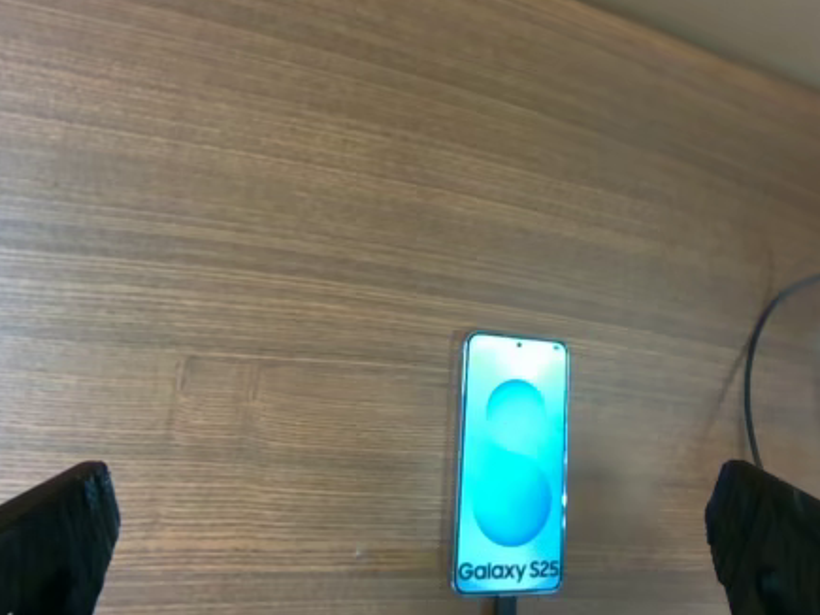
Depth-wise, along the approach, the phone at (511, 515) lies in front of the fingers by 7.3 inches.
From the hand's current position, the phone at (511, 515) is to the right.
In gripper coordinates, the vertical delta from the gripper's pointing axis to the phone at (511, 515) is 8.1 inches down.
